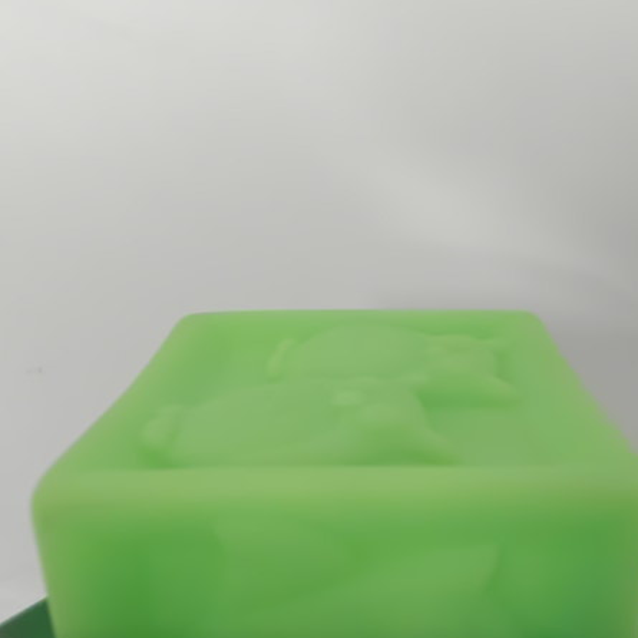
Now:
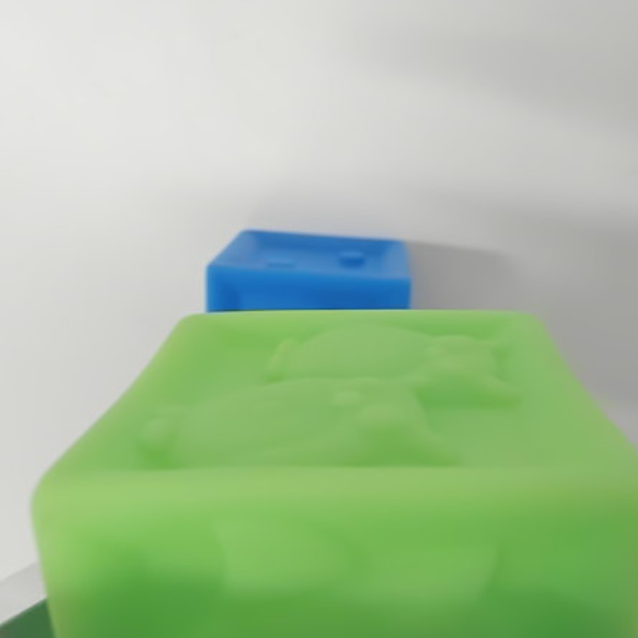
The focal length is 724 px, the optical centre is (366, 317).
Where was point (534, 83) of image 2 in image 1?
out of view
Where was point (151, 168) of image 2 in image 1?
out of view
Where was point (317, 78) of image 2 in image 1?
out of view
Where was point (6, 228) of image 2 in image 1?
out of view
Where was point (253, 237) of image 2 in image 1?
out of view
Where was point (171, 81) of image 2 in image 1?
out of view
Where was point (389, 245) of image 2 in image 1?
out of view
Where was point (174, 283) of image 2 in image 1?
out of view
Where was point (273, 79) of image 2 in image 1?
out of view
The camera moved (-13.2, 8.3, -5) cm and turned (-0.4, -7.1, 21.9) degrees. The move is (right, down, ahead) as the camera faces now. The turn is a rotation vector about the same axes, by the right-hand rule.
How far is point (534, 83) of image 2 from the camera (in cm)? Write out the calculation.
Same point in image 1: out of view, so can't triangulate
Depth ≈ 22.6 cm
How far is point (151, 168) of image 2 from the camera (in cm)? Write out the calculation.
Same point in image 1: out of view, so can't triangulate
Depth ≈ 23.4 cm
